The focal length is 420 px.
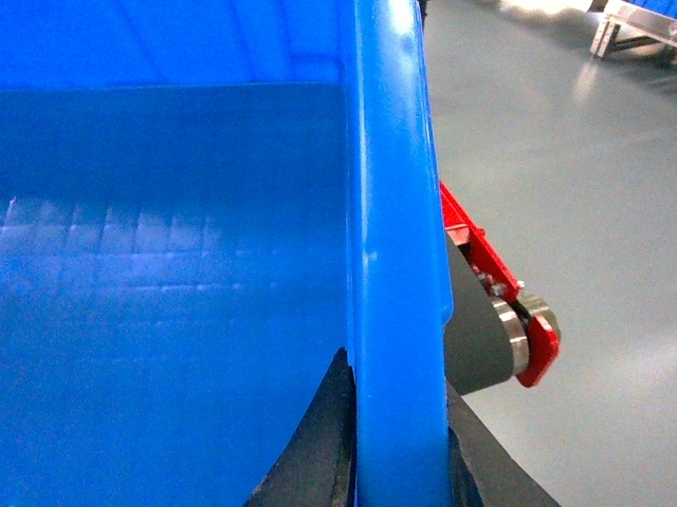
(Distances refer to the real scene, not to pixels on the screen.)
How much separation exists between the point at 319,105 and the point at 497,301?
0.294 meters

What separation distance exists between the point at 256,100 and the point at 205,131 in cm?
3.8

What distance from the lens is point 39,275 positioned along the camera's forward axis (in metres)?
0.246

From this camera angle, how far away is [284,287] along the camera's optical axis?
0.783 feet

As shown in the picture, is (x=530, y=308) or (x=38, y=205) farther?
(x=530, y=308)

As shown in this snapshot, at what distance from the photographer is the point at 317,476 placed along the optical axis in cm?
6.1

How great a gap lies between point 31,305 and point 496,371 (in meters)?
0.379

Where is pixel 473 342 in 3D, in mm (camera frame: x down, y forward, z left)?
(80, 416, -125)

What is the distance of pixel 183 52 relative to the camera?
0.249m

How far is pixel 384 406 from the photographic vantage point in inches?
2.83

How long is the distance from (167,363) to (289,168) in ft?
0.437

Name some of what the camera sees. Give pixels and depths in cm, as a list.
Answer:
- red-and-grey wheel (507, 337): 42.4 cm

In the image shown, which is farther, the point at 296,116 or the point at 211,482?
the point at 296,116

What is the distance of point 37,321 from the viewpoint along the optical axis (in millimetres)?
236

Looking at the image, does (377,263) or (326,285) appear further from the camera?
(326,285)

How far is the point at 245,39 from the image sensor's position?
0.240m

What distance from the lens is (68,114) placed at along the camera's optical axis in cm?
27.4

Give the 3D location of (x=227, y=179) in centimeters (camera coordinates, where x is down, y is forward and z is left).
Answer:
(-5.2, 26.3, 7.4)
